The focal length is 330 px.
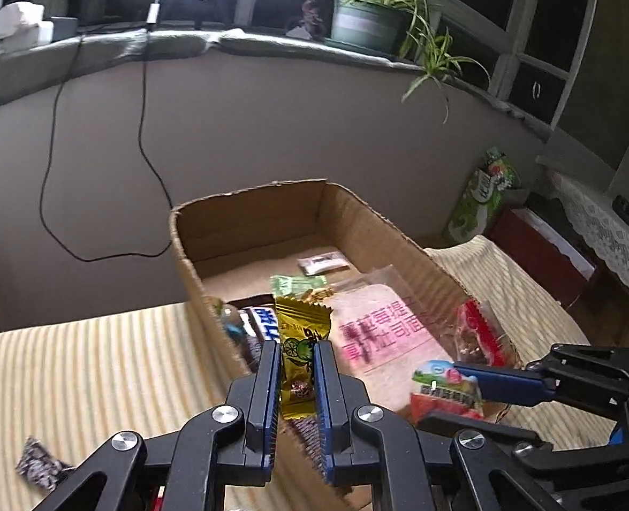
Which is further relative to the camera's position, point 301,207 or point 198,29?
point 198,29

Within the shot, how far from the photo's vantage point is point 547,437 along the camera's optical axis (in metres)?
0.207

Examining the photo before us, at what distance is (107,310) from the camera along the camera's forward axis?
0.558 m

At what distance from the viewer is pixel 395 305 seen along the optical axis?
0.238m

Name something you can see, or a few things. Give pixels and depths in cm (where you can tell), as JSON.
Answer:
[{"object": "small dark wrapper", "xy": [39, 464]}, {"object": "yellow candy wrapper", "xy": [301, 352], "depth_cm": 11.8}]

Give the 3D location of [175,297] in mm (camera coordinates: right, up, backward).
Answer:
(-282, -84, -622)

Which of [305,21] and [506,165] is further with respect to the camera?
[305,21]

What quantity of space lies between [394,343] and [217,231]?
179 mm

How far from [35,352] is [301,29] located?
3.769 feet

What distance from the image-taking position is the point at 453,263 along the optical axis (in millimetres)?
374

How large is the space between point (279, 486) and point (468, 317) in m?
0.152

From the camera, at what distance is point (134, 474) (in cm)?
5.2

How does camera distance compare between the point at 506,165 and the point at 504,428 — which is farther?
the point at 506,165

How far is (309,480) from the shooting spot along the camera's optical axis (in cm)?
13.6

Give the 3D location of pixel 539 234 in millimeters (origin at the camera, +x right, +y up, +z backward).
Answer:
(597, 61, -722)

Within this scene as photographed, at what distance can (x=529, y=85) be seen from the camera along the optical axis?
5.265 feet

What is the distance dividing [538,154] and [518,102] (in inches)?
45.67

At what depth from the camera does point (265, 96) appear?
47.3 centimetres
